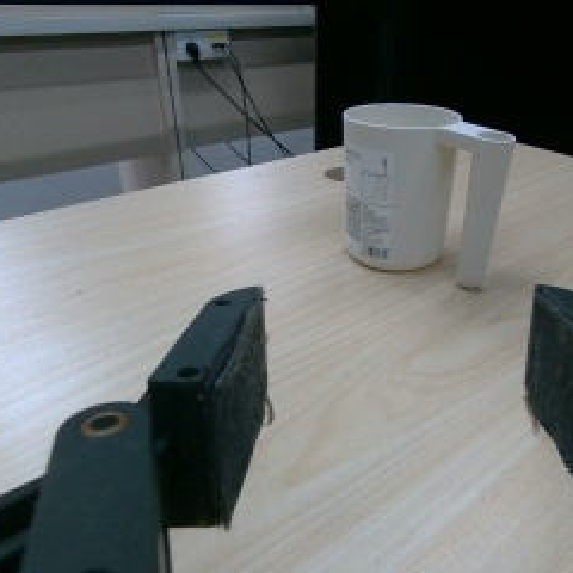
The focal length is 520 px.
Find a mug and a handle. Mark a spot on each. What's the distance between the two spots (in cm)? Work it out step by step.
Mug: pixel (404, 137), depth ~ 30.2 cm
Handle: pixel (464, 137), depth ~ 29.1 cm
Offset across the image ~ 3.3 cm
Depth offset = 30.2 - 29.1 = 1.1 cm
Straight-line distance = sqrt(offset across the image**2 + depth offset**2) = sqrt(3.3**2 + 1.1**2) = 3.5 cm
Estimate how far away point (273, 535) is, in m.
0.184
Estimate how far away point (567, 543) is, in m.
0.185
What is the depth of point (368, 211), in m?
0.332
